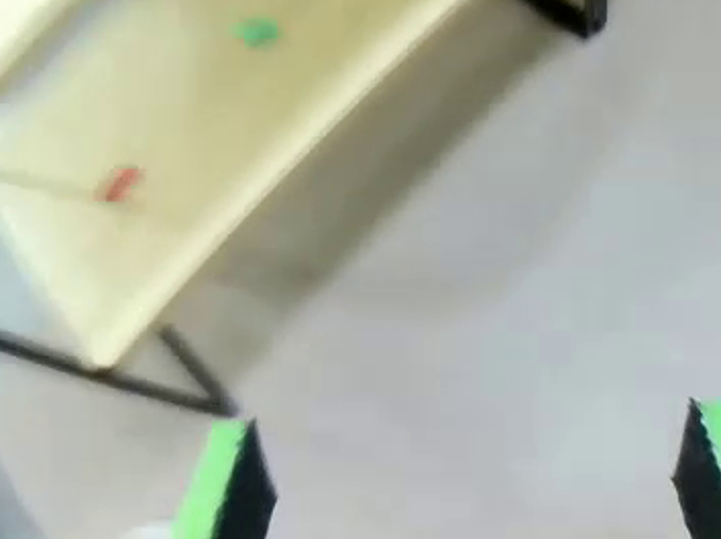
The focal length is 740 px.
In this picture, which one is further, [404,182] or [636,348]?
[404,182]

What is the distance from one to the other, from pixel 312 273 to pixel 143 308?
179 millimetres

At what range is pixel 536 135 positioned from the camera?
0.529 m

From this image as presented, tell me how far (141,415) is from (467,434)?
253 millimetres

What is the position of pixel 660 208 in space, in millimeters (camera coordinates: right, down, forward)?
(210, -43, 488)

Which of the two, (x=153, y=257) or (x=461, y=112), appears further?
(x=461, y=112)

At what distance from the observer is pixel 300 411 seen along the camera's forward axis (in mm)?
523

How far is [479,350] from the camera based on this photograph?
499 millimetres

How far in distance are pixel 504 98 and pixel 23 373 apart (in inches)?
18.33

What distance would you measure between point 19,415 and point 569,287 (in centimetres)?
46.8

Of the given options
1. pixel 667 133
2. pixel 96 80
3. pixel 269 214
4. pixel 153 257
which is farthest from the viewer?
pixel 269 214

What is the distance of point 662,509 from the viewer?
0.434 meters

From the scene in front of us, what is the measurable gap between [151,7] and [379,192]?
21.4cm

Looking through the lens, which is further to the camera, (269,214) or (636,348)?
(269,214)

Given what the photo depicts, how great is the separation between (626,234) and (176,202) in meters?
0.300

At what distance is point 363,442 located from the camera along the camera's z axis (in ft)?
1.653

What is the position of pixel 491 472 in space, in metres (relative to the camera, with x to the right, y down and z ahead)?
(0.085, 0.136, 0.474)

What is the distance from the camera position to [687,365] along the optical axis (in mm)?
455

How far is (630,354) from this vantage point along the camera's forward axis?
46.8 centimetres

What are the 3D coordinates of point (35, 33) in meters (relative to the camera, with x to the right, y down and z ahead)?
(-0.111, -0.077, 0.224)

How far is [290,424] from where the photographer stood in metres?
0.522

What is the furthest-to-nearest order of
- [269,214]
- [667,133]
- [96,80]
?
1. [269,214]
2. [667,133]
3. [96,80]

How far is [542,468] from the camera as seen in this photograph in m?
0.465
